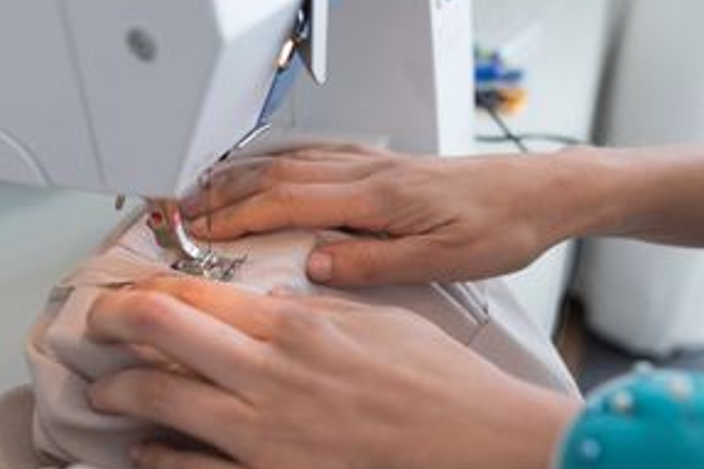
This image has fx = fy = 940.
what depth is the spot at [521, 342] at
34 centimetres
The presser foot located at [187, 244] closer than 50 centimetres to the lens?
yes
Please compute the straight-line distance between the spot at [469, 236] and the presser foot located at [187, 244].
10 centimetres
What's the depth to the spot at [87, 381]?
27 centimetres
